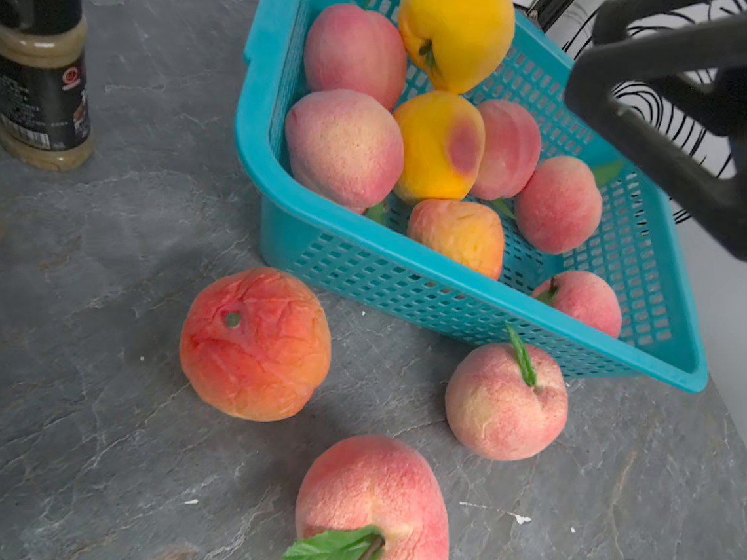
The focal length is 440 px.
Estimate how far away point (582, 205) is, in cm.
38.4
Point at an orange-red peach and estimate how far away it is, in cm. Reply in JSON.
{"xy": [368, 483], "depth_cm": 19.7}
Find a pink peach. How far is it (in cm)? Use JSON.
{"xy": [560, 200], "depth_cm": 38.0}
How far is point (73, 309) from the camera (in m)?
0.215
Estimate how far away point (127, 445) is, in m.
0.209
